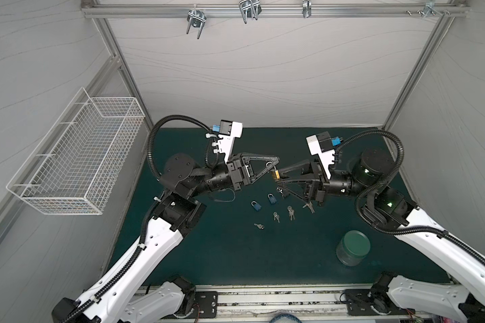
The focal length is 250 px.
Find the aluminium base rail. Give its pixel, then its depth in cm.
(234, 302), 76.4 cm
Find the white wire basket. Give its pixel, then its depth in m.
(76, 168), 0.696 m
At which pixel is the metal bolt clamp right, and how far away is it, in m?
(430, 6), 0.782 m
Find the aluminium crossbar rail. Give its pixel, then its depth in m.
(89, 9), 0.783 m
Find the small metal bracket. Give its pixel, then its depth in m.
(306, 9), 0.799 m
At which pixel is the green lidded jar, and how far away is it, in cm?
(355, 246), 76.7 cm
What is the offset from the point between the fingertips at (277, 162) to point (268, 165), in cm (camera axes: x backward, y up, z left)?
0.2, -0.8, 1.8
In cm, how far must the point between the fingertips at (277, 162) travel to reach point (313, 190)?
9.7
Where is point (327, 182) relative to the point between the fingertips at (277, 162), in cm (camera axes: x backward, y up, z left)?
4.2, -4.0, -9.7
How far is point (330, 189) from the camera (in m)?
0.52
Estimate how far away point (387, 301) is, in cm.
65.5
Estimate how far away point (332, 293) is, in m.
0.79
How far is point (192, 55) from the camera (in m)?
0.97
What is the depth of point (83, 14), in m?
0.79
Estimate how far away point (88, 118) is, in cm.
76.5
